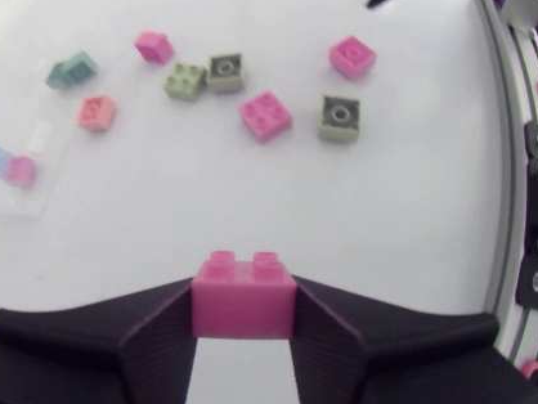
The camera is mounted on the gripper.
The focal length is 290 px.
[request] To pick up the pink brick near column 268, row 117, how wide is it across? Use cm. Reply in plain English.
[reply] A grasp on the pink brick near column 268, row 117 requires a jaw opening of about 3 centimetres.
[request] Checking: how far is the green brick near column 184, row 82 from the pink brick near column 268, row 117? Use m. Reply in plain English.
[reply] The straight-line distance between the green brick near column 184, row 82 and the pink brick near column 268, row 117 is 0.09 metres.
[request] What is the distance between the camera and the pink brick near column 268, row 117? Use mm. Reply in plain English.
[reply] Seen from the camera, the pink brick near column 268, row 117 lies at a depth of 221 millimetres.
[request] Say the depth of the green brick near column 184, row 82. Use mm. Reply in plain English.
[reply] In this image, the depth of the green brick near column 184, row 82 is roughly 243 millimetres.
